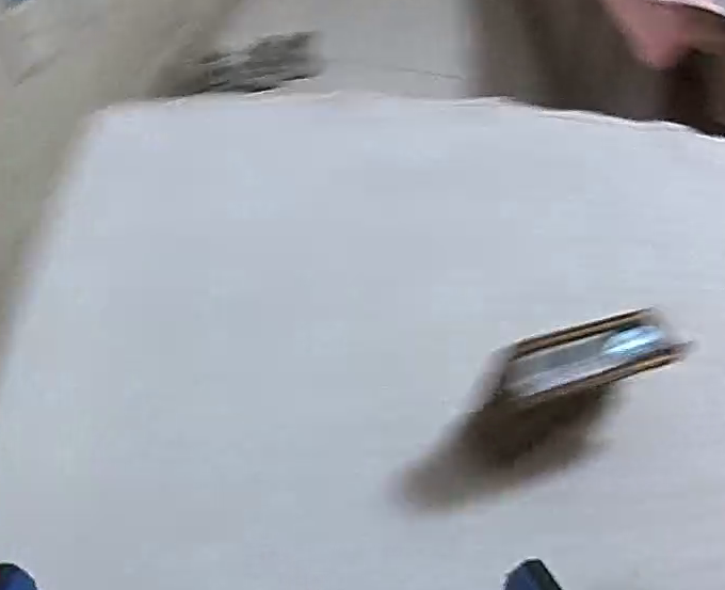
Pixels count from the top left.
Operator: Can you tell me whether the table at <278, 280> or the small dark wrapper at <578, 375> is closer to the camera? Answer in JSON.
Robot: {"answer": "small dark wrapper"}
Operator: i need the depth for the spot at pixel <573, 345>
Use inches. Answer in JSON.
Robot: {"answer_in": 7.9}
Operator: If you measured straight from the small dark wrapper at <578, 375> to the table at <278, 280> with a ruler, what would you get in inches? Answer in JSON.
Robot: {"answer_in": 5.2}
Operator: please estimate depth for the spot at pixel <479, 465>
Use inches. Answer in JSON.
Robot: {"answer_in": 8.7}
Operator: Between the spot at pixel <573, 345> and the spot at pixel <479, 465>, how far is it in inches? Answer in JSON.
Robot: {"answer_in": 2.2}
